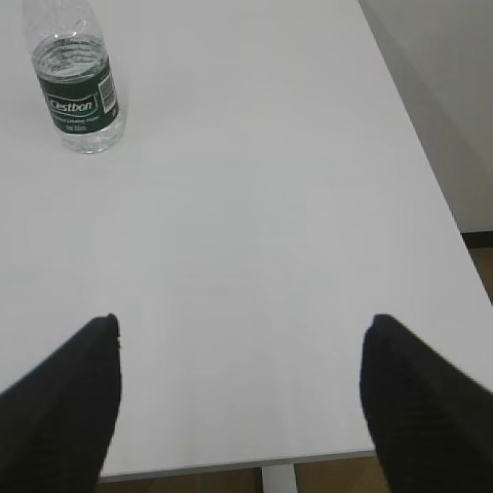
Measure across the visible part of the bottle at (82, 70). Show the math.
Actual size ≈ 5.8 cm
Opposite edges: (39, 82), (109, 63)
Apparent size = √((109 - 39)² + (82 - 63)²) = 73 px
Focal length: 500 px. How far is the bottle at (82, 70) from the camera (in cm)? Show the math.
Depth = focal length · actual size / apparent size = 500 · 5.8 / 73 = 39.7 cm
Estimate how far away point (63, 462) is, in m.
0.082
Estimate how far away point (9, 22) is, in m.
0.587
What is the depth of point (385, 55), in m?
0.808
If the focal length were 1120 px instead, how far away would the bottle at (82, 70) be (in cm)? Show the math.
Depth = focal length · actual size / apparent size = 1120 · 5.8 / 73 = 89.0 cm
